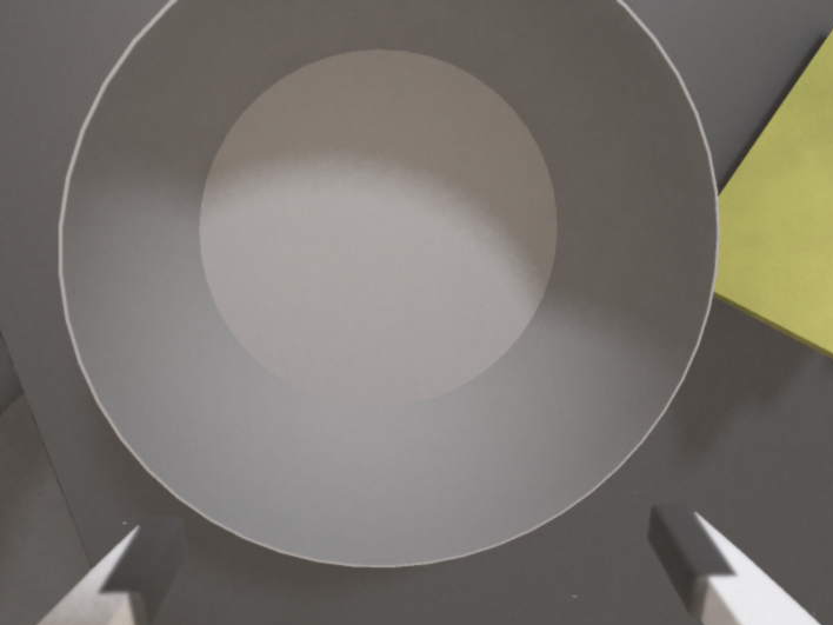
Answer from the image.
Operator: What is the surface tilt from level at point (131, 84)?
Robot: 85 deg.
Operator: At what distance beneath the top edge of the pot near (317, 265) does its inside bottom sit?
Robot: 9.2 centimeters.
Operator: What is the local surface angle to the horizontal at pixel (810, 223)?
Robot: 57 deg.
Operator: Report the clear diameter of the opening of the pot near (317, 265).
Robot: 22.6 centimeters.
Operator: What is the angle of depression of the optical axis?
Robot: 70 deg.
